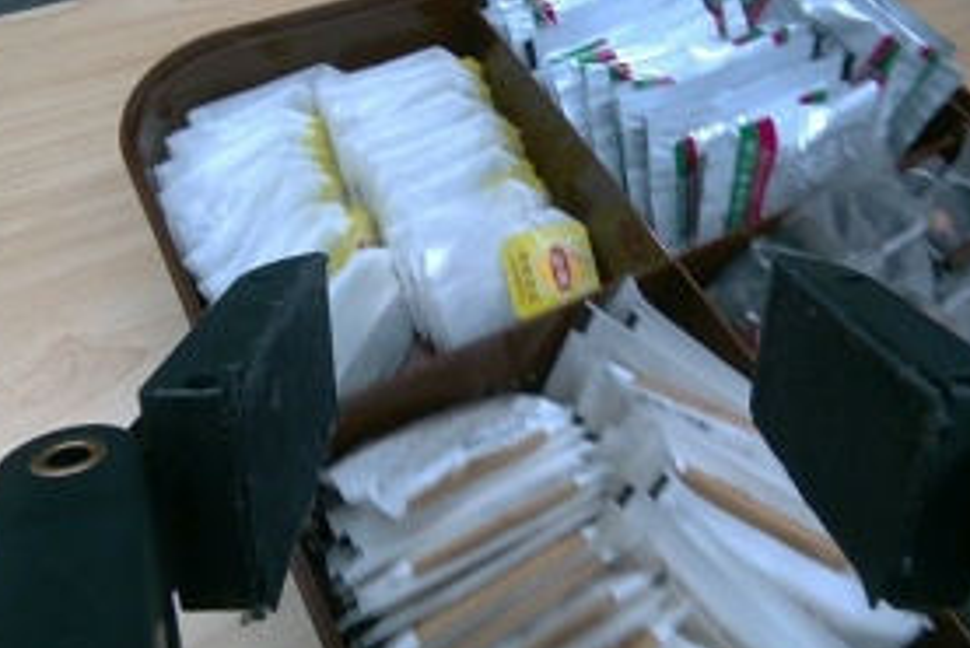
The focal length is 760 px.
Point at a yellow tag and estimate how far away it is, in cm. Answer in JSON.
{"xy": [548, 253], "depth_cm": 24.4}
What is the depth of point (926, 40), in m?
0.243
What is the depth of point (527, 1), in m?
0.266
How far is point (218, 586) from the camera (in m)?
0.081
